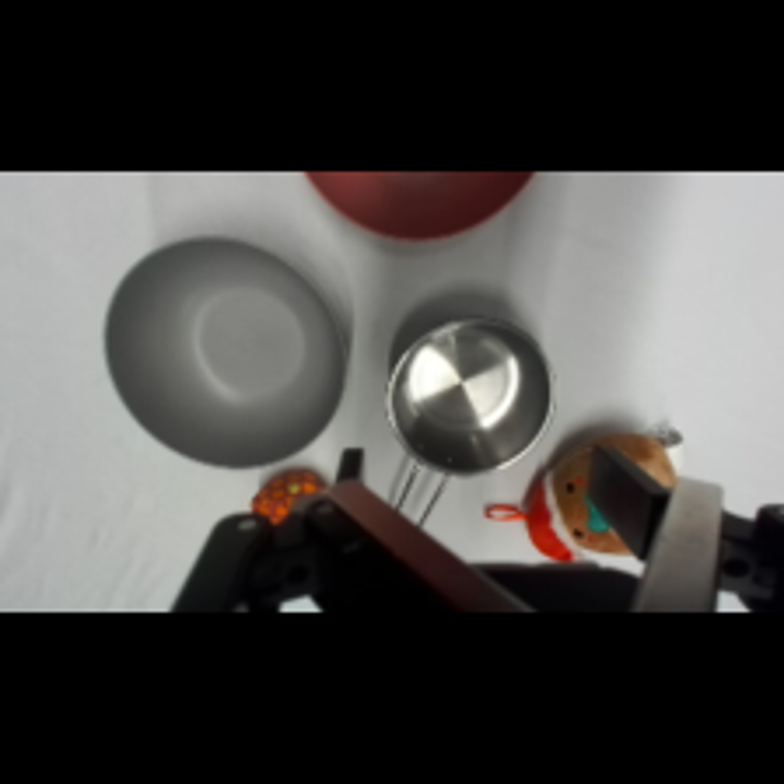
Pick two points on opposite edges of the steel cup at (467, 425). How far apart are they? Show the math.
Real size ≈ 12.6 cm
Endpoints: (417, 346), (496, 470)
Size in pixels = √((496 − 417)² + (470 − 346)²) = 147 px
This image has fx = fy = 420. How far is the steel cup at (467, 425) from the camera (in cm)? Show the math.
Depth = focal length × real size / size in pixels = 420 × 12.6 / 147 = 36.0 cm
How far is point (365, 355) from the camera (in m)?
0.37
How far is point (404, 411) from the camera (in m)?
0.36
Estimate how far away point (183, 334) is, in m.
0.35
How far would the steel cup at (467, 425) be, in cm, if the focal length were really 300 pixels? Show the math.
Depth = focal length × real size / size in pixels = 300 × 12.6 / 147 = 25.7 cm
